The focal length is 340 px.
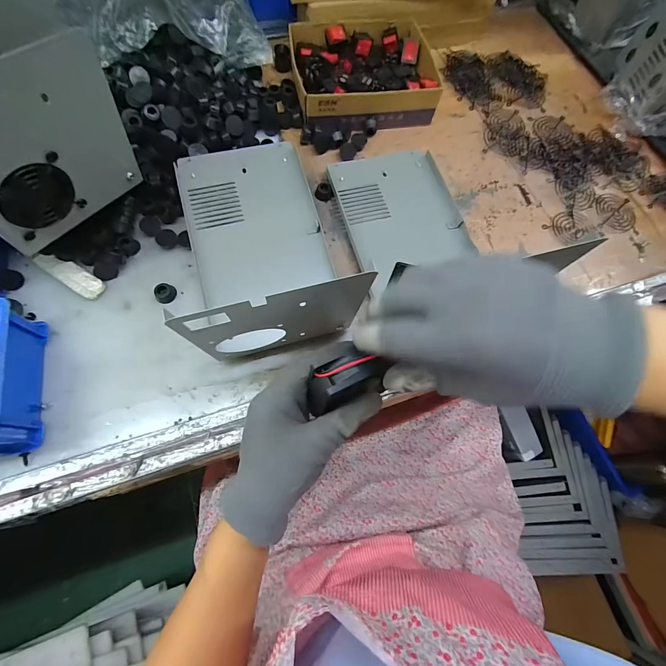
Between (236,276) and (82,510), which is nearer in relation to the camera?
(236,276)

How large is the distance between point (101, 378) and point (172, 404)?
0.084 meters

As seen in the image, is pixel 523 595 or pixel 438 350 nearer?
pixel 438 350

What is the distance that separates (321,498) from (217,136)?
0.508m

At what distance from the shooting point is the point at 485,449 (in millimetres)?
488

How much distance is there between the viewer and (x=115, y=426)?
1.165ft

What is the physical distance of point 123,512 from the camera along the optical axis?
1192 mm

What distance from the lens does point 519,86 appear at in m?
0.562

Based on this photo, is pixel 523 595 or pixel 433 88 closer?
pixel 523 595

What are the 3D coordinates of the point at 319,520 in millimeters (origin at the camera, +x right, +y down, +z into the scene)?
(-17, 236, 420)

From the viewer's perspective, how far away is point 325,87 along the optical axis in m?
0.501

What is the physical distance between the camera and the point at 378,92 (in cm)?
47.4

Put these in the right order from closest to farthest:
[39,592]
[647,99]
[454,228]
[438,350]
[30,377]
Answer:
[438,350] → [30,377] → [454,228] → [647,99] → [39,592]

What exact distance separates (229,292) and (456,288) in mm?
281

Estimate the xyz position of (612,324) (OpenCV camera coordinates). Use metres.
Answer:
(0.129, -0.004, 0.155)

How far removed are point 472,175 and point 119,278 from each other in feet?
1.675

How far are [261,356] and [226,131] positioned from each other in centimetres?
31.9

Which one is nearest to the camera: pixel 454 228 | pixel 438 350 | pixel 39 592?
pixel 438 350

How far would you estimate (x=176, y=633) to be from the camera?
0.239 meters

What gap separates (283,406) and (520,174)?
51.2 centimetres

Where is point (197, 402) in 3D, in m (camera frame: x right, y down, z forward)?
(-0.150, 0.077, 0.371)

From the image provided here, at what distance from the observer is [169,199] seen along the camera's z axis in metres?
0.442

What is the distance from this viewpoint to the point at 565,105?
0.557m
